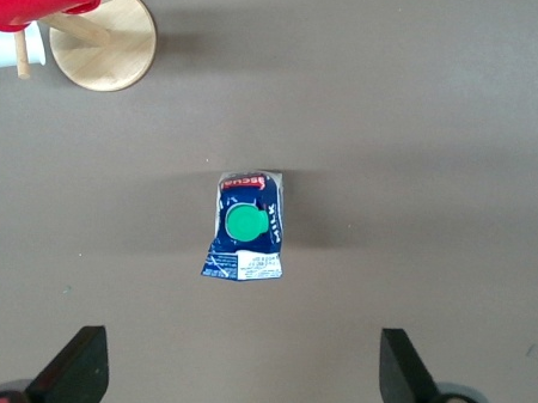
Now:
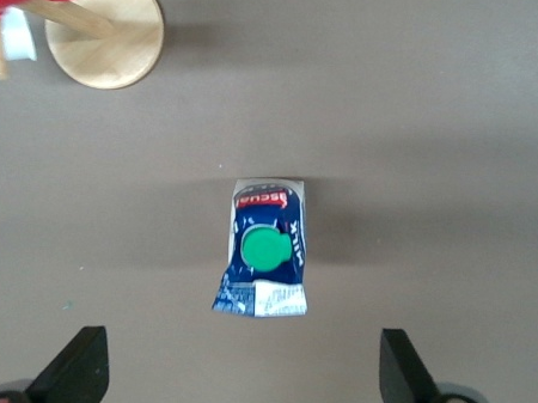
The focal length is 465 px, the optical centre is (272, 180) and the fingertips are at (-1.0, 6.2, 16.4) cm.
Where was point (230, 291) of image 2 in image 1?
[215, 259]
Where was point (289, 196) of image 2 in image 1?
[267, 180]
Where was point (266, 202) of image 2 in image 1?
[246, 184]
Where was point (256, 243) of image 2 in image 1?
[238, 217]
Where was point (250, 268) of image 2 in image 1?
[233, 240]
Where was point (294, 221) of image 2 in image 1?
[272, 204]
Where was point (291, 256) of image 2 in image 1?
[268, 230]
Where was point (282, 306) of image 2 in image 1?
[261, 271]
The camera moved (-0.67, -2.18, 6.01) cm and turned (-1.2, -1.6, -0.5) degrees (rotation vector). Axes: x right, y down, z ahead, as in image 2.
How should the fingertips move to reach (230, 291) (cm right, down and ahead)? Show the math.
Same point in image 1: (215, 259)
Lens distortion: small
With the camera's turn undone = (215, 259) rotated by (1.2, 1.6, 0.5) degrees = (228, 248)
Disparity in y = 248 - 291 = -43 px
Pixels from centre = 248 - 180 = 68 px
Depth = (focal length * move down - pixels from centre * move ahead) / disparity = (465 * (-2.18) - 68 * 6.01) / (-43) = (-1013.7 - 408.68) / (-43) = -1422.38 / (-43) = 33.1 cm
Right of the camera = (x - centre x) * depth / focal length = (230 - 272) * 33.1 / 465 = -3.0 cm
Down from the camera = (y - centre y) * depth / focal length = (291 - 180) * 33.1 / 465 = 7.9 cm
Offset = (right, down, depth) - fingertips = (-3.0, 7.9, 33.1) - (-1.0, 6.2, 16.4) = (-2.0, 1.7, 16.7) cm
If I closed now, would that point be between the fingertips? no
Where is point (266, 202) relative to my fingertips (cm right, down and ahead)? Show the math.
Same point in image 1: (246, 184)
Lens distortion: small
With the camera's turn undone = (246, 184) rotated by (1.2, 1.6, 0.5) degrees = (259, 174)
Disparity in y = 174 - 202 = -28 px
Pixels from centre = 174 - 180 = -6 px
Depth = (focal length * move down - pixels from centre * move ahead) / disparity = (465 * (-2.18) - (-6) * 6.01) / (-28) = (-1013.7 - (-36.06)) / (-28) = -977.64 / (-28) = 34.9 cm
Right of the camera = (x - centre x) * depth / focal length = (266 - 272) * 34.9 / 465 = -0.5 cm
Down from the camera = (y - centre y) * depth / focal length = (202 - 180) * 34.9 / 465 = 1.7 cm
Offset = (right, down, depth) - fingertips = (-0.5, 1.7, 34.9) - (-1.0, 6.2, 16.4) = (0.5, -4.5, 18.5) cm
If I closed now, would that point be between the fingertips? no
